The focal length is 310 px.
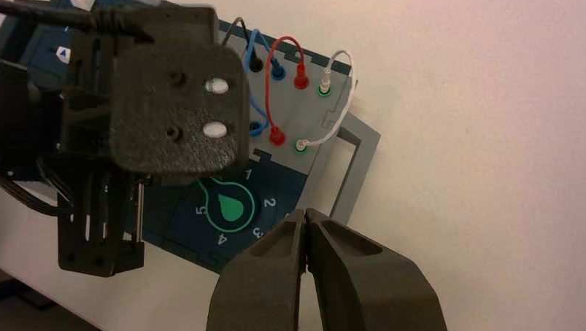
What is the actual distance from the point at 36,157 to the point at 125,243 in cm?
6.1

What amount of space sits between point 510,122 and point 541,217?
11.1 cm

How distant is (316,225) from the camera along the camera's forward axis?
0.115 meters

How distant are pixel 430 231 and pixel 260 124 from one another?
225 millimetres

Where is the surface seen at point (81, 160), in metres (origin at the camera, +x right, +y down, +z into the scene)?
(-0.102, -0.002, 0.148)

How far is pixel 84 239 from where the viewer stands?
166 mm

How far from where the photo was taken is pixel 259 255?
0.295ft

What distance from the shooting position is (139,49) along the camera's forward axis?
10.5cm

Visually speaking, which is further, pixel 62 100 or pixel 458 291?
pixel 458 291

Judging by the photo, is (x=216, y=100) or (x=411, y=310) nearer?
(x=411, y=310)

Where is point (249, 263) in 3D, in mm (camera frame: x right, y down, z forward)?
(-12, 27, 84)

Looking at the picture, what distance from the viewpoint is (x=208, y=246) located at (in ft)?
0.889

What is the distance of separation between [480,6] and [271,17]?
0.254 meters

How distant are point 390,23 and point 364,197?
0.214 m

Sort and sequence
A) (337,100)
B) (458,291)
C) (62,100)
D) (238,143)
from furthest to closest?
(458,291), (337,100), (62,100), (238,143)

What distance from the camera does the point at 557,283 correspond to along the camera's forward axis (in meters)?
0.336

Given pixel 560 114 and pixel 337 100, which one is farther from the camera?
pixel 560 114

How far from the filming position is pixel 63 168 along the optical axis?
0.492 ft

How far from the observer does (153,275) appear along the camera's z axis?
0.357 metres

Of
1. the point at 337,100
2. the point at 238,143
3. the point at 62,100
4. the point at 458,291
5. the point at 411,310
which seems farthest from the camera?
the point at 458,291

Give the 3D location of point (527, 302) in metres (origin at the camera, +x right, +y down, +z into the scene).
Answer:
(0.253, 0.148, 0.335)

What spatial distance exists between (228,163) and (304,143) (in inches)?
5.99

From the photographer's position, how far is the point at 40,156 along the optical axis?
13.3 cm
